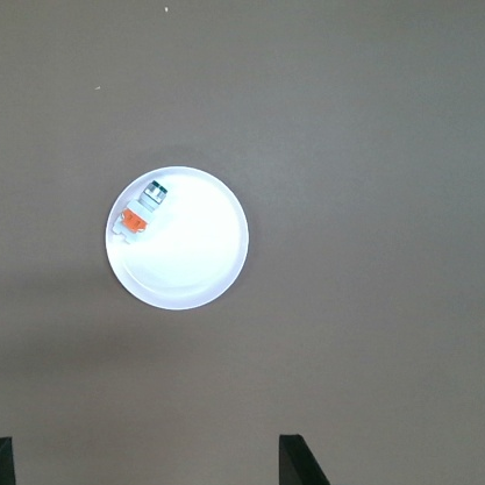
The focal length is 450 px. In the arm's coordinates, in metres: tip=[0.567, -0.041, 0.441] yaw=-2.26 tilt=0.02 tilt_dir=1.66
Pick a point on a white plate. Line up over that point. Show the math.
White plate: at (187, 256)
Going straight down, the gripper lands at: (168, 283)
Gap right in the picture ~ 0.025 m
Gap up in the picture ~ 0.035 m
Picture right, in the arm's axes = (cos(yaw), sin(yaw)) = (cos(-2.26), sin(-2.26)) = (-0.636, -0.772)
Picture up, in the arm's axes = (-sin(yaw), cos(yaw)) = (0.772, -0.636)
Move = gap right * picture right + gap up * picture up = 0.025 * (-0.636, -0.772) + 0.035 * (0.772, -0.636) = (0.011, -0.042) m
Goal = tip + move = (0.567, -0.041) + (0.011, -0.042) = (0.578, -0.083) m
Distance to move = sqrt(0.011**2 + (-0.042)**2) = 0.043 m
Lined up before the move (within 0.02 m)? 0.043 >= 0.02, so no
